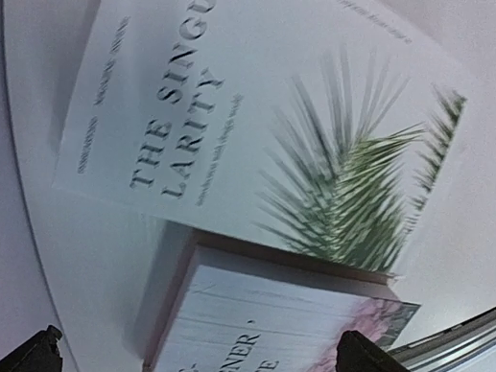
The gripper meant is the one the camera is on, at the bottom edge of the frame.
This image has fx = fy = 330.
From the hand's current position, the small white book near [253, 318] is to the right.
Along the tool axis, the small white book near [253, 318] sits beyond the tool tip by 0.10 m.
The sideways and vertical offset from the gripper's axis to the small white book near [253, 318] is 0.04 m right and 0.09 m down.
